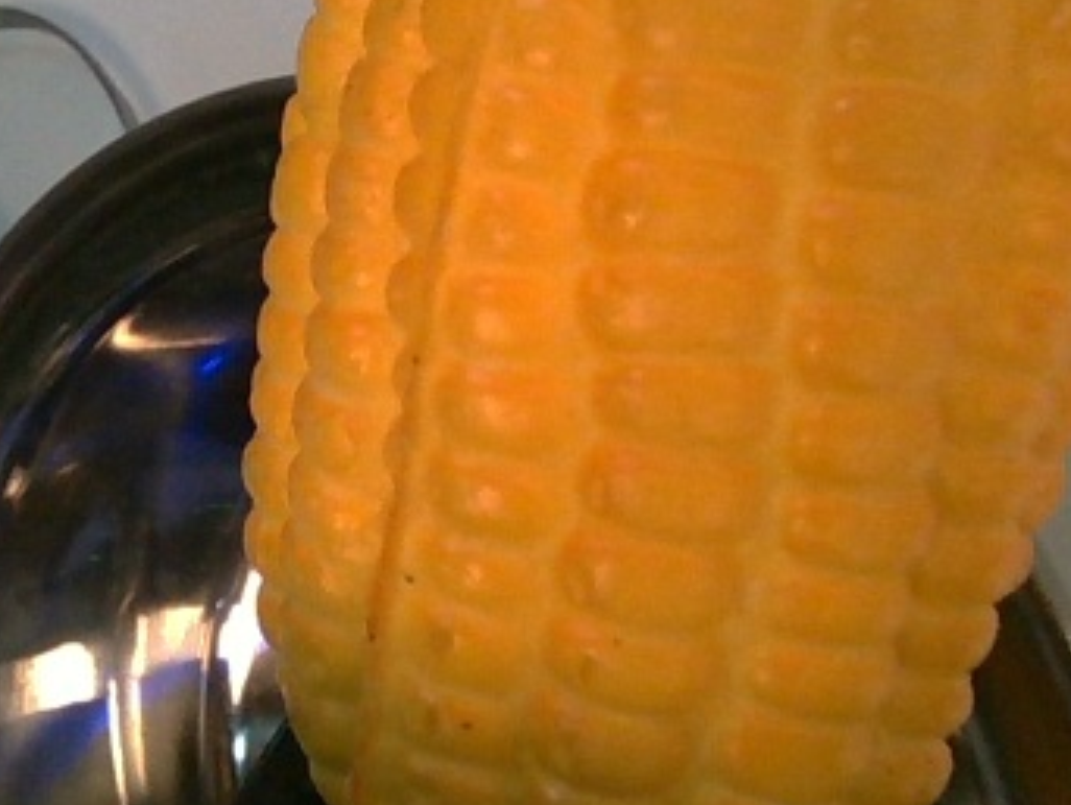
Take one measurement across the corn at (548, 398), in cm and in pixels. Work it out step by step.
True size ~ 4.6 cm
Endpoints: (261, 356), (1066, 476)
Apparent size = sqrt((1066 - 261)**2 + (476 - 356)**2) = 814 px
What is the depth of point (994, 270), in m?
0.062
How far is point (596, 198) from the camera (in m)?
0.062
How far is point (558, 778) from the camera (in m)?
0.063
